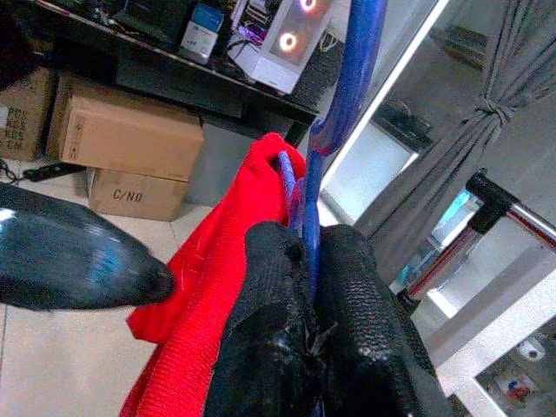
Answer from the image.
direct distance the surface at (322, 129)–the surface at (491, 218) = 16.0 inches.
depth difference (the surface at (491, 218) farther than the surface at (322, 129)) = 12.8 inches.
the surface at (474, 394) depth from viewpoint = 31.1 inches.
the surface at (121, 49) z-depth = 38.4 inches.
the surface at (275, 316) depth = 2.4 inches.
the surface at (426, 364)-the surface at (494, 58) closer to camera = The surface at (426, 364).
